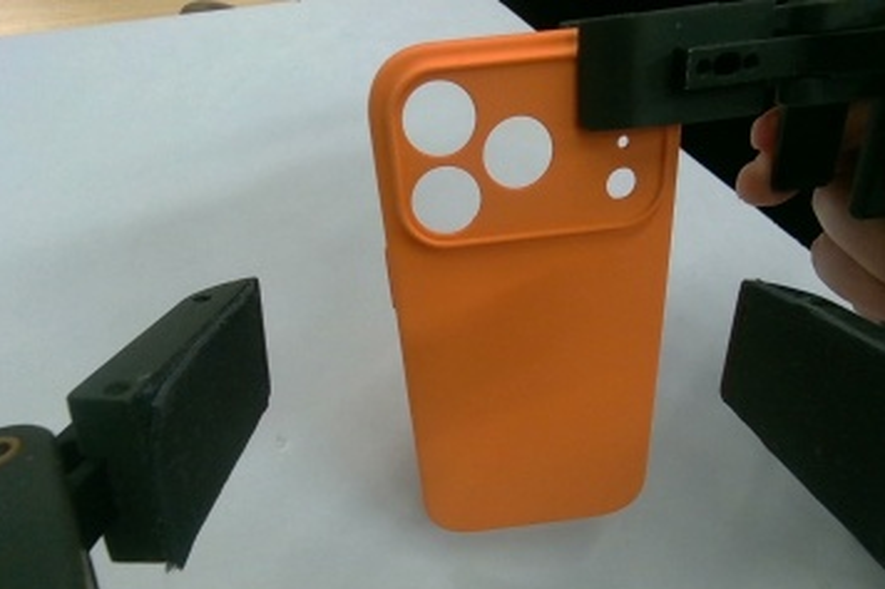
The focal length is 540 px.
[request] Give me the depth of the orange phone case. Report lengths in inches.
[reply] 5.7 inches
[request] Teleop here, how wide is the orange phone case so I can set the jaws, in inches?
[reply] 2.9 inches
